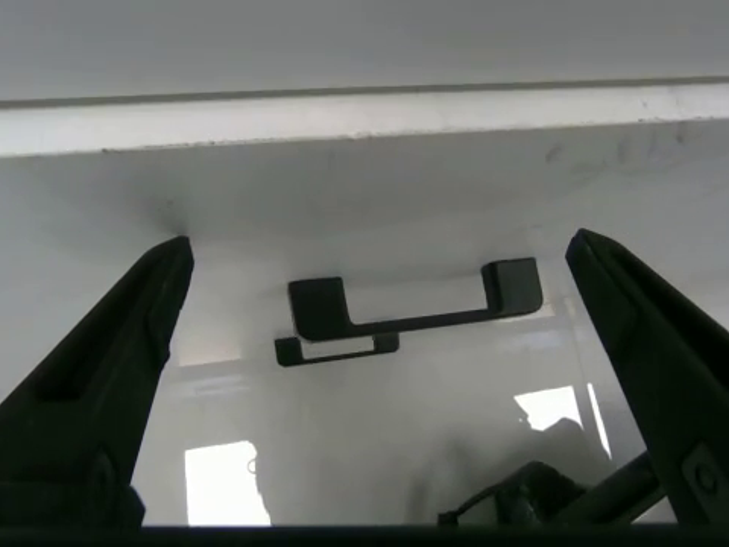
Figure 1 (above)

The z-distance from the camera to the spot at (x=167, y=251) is 5 inches.
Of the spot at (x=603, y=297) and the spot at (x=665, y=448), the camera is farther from the spot at (x=603, y=297).
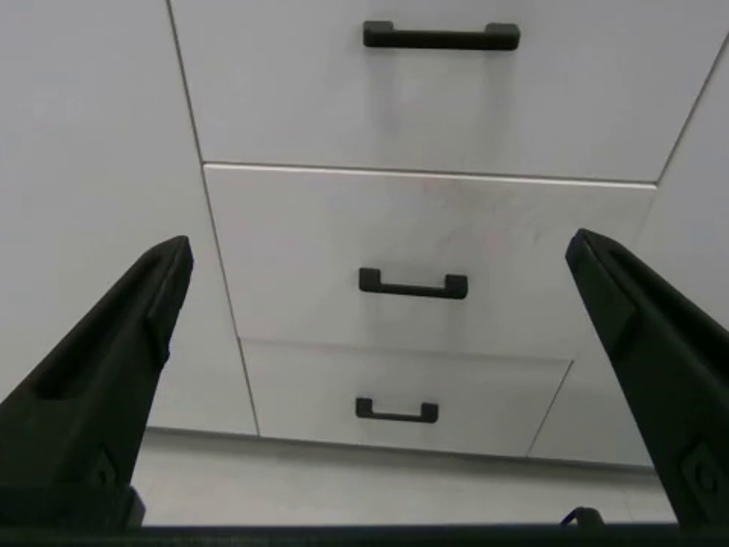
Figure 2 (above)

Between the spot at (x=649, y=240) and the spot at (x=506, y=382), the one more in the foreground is the spot at (x=649, y=240).
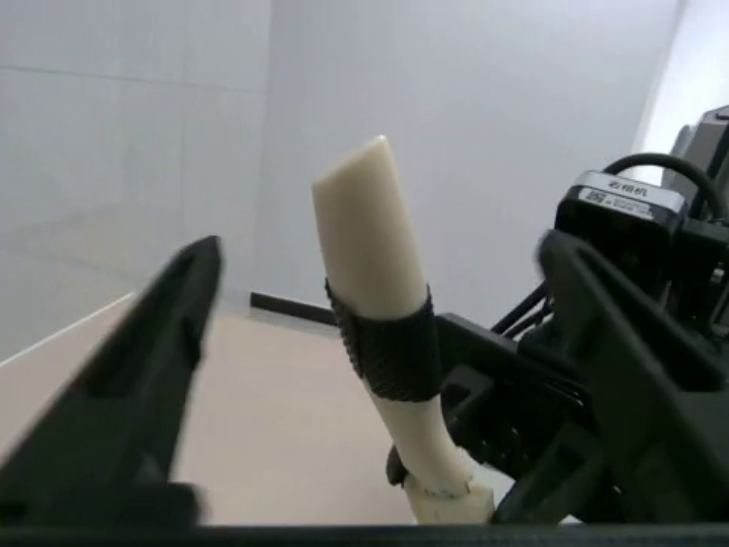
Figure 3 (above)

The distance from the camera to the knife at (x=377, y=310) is 4 inches.
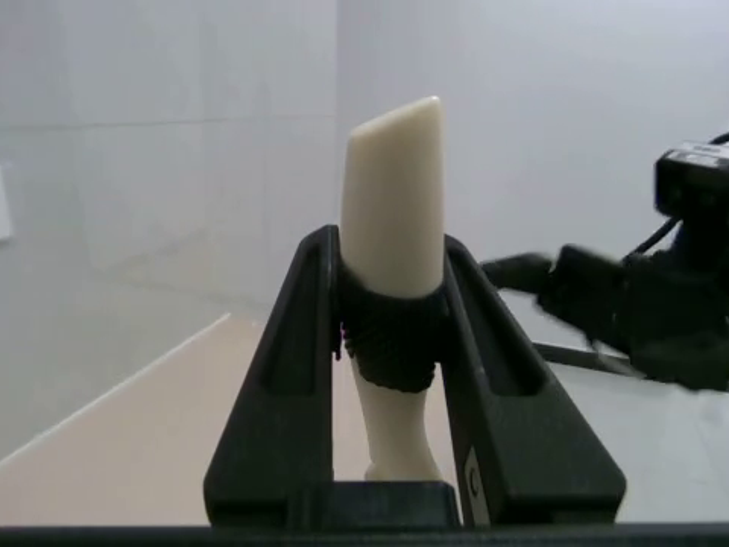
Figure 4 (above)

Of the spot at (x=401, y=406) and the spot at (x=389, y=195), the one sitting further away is the spot at (x=401, y=406).
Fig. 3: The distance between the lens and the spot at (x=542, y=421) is 9 inches.
